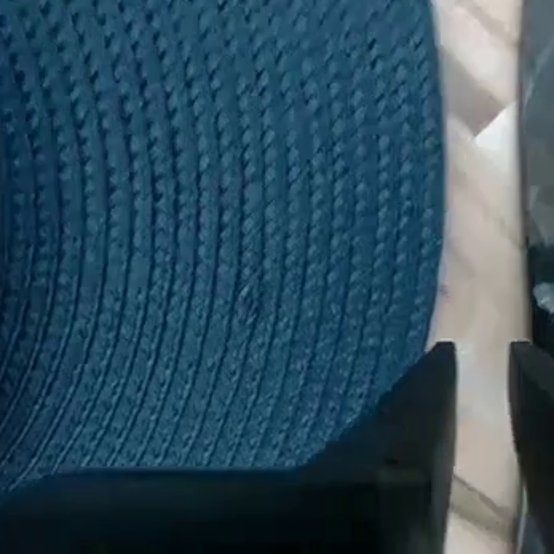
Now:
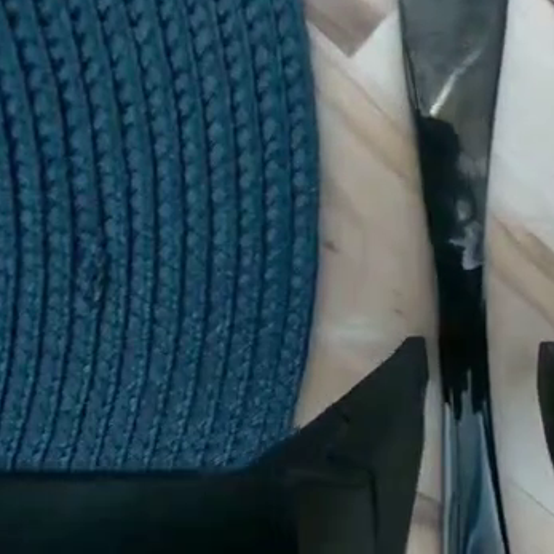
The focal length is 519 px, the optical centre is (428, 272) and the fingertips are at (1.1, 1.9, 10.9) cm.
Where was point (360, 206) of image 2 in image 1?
[472, 258]
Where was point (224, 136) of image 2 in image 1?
[368, 194]
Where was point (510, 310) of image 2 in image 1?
out of view
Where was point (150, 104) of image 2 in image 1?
[312, 165]
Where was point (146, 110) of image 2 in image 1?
[308, 171]
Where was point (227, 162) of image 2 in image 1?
[368, 215]
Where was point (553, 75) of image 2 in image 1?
out of view
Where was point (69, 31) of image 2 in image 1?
[255, 105]
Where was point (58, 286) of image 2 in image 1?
[220, 309]
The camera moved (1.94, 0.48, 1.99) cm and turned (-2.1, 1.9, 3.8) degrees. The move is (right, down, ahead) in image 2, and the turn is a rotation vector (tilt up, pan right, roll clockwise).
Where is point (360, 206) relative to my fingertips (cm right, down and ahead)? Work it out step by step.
In image 1: (472, 258)
Lens distortion: small
Corrected for the turn = (472, 258) rotated by (2.1, -1.9, -3.8) degrees = (453, 237)
Parallax in x = 453 - 360 = 93 px
Pixels from centre = 453 - 428 = 25 px
Depth = (focal length * move right - pixels from centre * move ahead) / parallax = (519 * 1.94 - 25 * 1.99) / 93 = (1006.86 - 49.75) / 93 = 957.11 / 93 = 10.3 cm
Right of the camera = (x - centre x) * depth / focal length = (360 - 428) * 10.3 / 519 = -1.3 cm
Down from the camera = (y - centre y) * depth / focal length = (206 - 272) * 10.3 / 519 = -1.3 cm
From the fingertips = (right, down, depth) - fingertips = (-1.3, -1.3, 10.3) - (1.1, 1.9, 10.9) = (-2.4, -3.2, -0.6) cm
If I closed now, would that point be between the fingertips? no
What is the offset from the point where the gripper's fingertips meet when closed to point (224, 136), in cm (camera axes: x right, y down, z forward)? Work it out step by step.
In image 1: (368, 194)
Lens distortion: small
Corrected for the turn = (368, 194) rotated by (2.1, -1.9, -3.8) degrees = (344, 179)
Parallax in x = 344 - 224 = 120 px
Pixels from centre = 344 - 428 = -84 px
Depth = (focal length * move right - pixels from centre * move ahead) / parallax = (519 * 1.94 - (-84) * 1.99) / 120 = (1006.86 - (-167.16)) / 120 = 1174.02 / 120 = 9.8 cm
Right of the camera = (x - centre x) * depth / focal length = (224 - 428) * 9.8 / 519 = -3.9 cm
Down from the camera = (y - centre y) * depth / focal length = (136 - 272) * 9.8 / 519 = -2.6 cm
From the fingertips = (right, down, depth) - fingertips = (-3.9, -2.6, 9.8) - (1.1, 1.9, 10.9) = (-5.0, -4.5, -1.1) cm
If I closed now, would that point be between the fingertips? no
